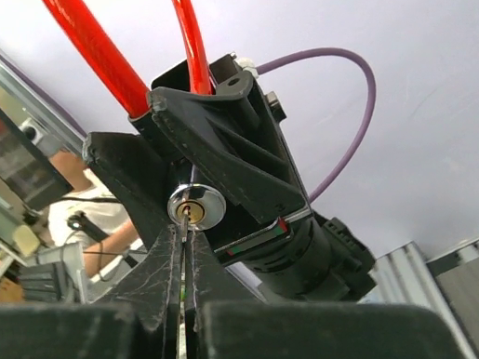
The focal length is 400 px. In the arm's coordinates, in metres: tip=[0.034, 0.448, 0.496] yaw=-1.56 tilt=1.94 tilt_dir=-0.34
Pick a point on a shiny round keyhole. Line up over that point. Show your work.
Shiny round keyhole: pixel (196, 206)
Where the gripper would land: (184, 237)
Offset right in the image ≈ 0.008 m
Offset up in the image ≈ 0.013 m
Image right, in the arm's axes = (cos(yaw), sin(yaw)) = (cos(-1.56), sin(-1.56)) = (0.011, -1.000)
Image up, in the arm's axes = (-sin(yaw), cos(yaw)) = (1.000, 0.011)
Move = offset right × image right + offset up × image up = 0.008 × (0.011, -1.000) + 0.013 × (1.000, 0.011) = (0.013, -0.008) m
New position = tip + move = (0.034, 0.448) + (0.013, -0.008) = (0.047, 0.440) m
Length of the move = √(0.013² + (-0.008)²) = 0.015 m
Lined up before moving (within 0.02 m)? 0.015 < 0.02, so yes
